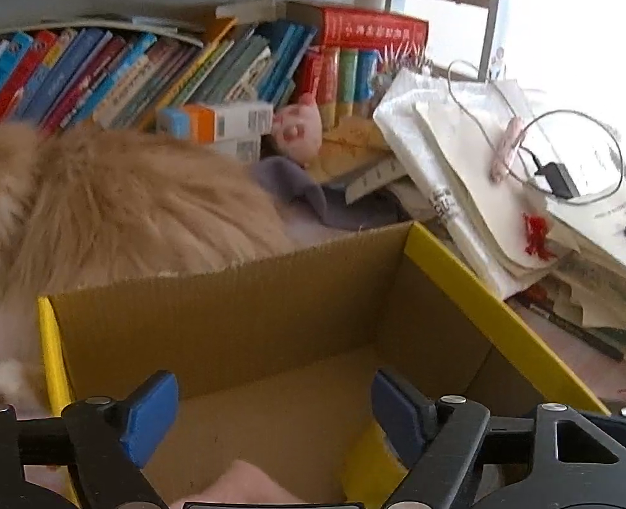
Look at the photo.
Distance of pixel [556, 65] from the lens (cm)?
121.3 cm
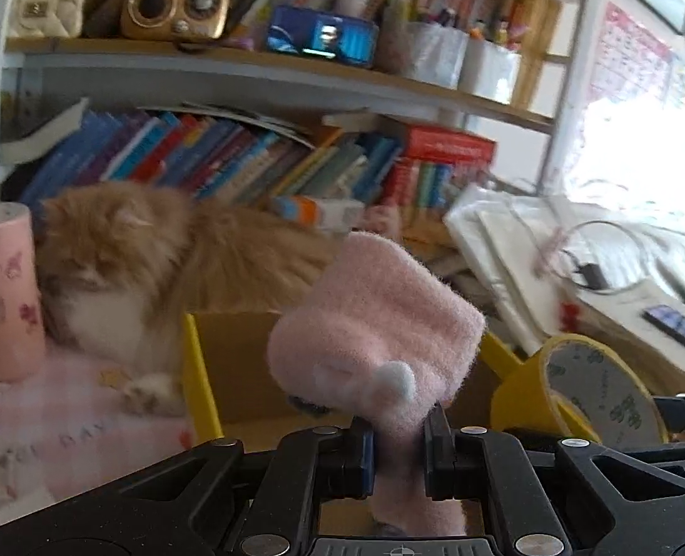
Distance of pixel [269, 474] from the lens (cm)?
7.9 cm
